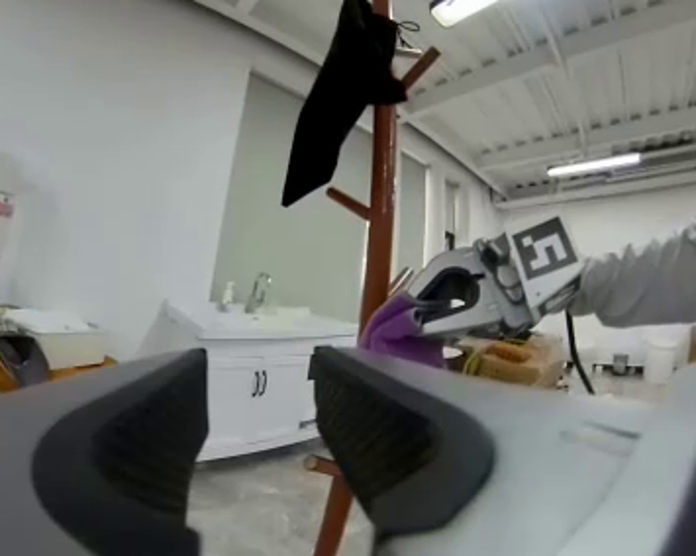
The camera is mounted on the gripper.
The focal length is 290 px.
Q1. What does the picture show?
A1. A robot gripper holds a purple item beside a wooden rack with a black item hanging on it, in a white room with a sink cabinet.

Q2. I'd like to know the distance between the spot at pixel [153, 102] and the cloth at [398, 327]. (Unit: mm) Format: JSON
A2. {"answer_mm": 1716}

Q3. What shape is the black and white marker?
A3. Roughly square.

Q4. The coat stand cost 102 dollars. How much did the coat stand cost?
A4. It cost 102 dollars.

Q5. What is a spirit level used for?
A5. It is used to check whether a surface is perfectly horizontal or vertical.

